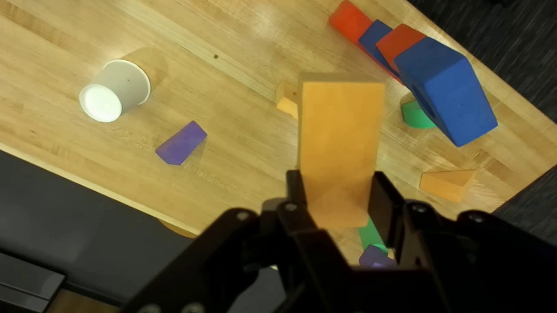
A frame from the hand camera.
If the orange arch block seen at (341, 130) and the purple block seen at (181, 144) were slid sideways until both sat on one line of sight from the camera, which would block the view of the other, the purple block seen at (181, 144) or the orange arch block seen at (341, 130)?
the orange arch block
After the orange arch block seen at (341, 130) and the purple block seen at (181, 144) trade places, the purple block seen at (181, 144) ends up on which side of where it started in the image, left or right?
right
If this photo were turned upside down, would the orange arch block seen at (341, 130) show up to the right or left of the purple block seen at (181, 144)?
left
